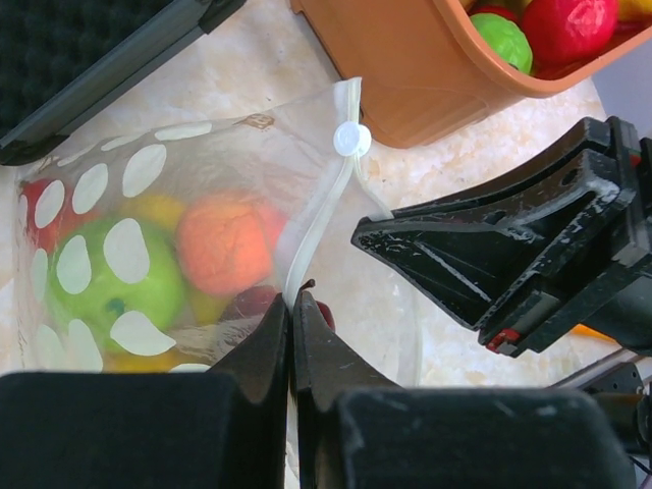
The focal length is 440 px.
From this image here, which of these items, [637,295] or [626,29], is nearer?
[637,295]

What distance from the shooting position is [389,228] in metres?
0.229

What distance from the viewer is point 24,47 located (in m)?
0.260

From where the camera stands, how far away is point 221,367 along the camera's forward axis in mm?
83

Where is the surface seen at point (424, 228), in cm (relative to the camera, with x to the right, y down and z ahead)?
(4.7, -0.8, 21.9)

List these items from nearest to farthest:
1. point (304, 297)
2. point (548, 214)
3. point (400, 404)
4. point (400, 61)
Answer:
point (400, 404), point (304, 297), point (548, 214), point (400, 61)

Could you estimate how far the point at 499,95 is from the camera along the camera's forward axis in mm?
344

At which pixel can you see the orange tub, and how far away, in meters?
(406, 71), 0.368 meters

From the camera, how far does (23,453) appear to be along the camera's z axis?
28 mm

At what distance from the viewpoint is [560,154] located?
19.1 cm

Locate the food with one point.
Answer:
[227,246]

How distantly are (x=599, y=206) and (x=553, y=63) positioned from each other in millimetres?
334

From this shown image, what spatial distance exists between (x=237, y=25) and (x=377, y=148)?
0.183m

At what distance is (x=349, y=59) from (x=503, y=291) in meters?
0.292

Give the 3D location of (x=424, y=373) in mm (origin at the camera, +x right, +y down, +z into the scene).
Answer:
(94, 125, 434)

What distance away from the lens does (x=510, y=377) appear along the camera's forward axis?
481mm

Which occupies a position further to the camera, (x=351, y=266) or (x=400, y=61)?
(x=351, y=266)

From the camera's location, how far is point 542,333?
0.659 ft

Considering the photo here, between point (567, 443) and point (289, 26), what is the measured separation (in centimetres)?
48.0
